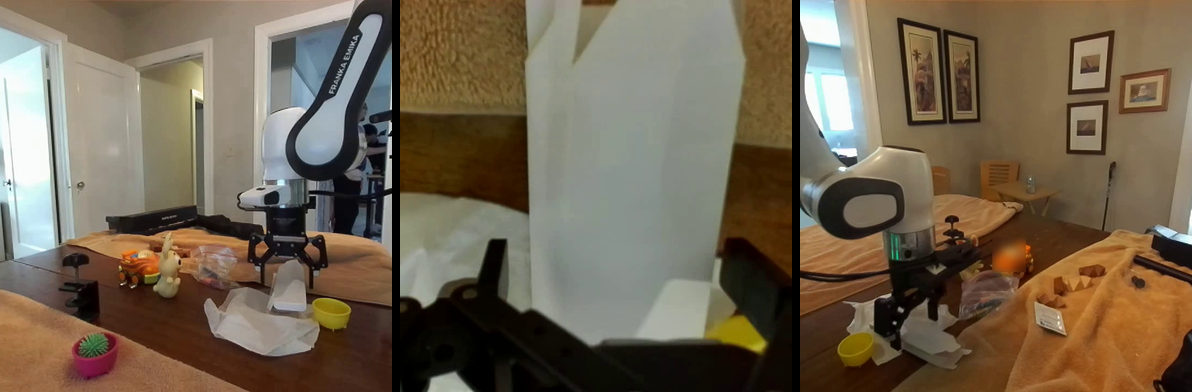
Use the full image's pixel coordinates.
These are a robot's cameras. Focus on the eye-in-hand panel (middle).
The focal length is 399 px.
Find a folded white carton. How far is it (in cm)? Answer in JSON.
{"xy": [631, 163], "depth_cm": 15.1}
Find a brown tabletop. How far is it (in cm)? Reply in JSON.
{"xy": [453, 155], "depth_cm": 17.8}
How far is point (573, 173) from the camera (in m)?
0.16
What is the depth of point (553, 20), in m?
0.14
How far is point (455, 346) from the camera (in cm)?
11.4
